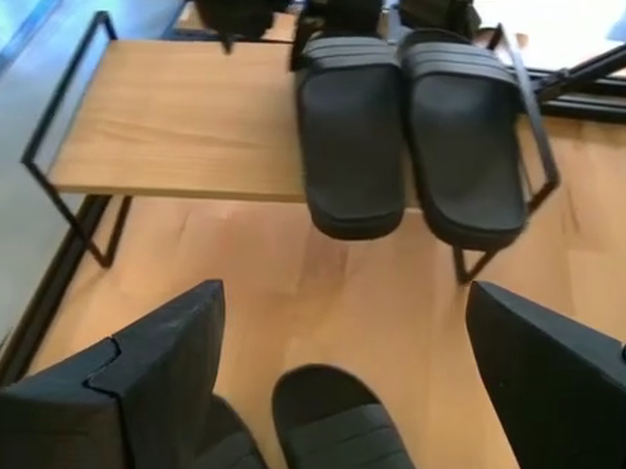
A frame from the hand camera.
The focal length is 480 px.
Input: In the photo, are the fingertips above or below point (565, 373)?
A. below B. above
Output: B
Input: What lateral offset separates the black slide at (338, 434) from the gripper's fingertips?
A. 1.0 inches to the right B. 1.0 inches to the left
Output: A
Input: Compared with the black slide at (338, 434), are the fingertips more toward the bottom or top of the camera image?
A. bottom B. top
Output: B
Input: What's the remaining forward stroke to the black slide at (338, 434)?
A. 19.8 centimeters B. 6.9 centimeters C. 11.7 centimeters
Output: A
